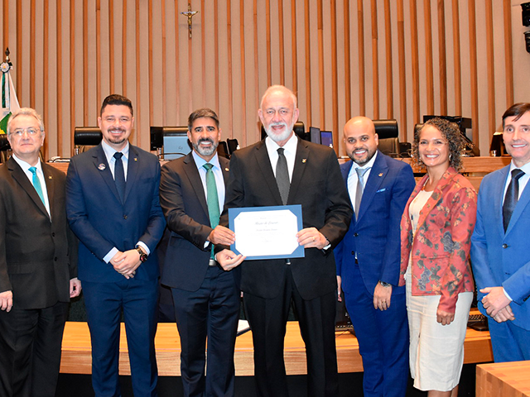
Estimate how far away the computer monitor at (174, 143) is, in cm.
441.4
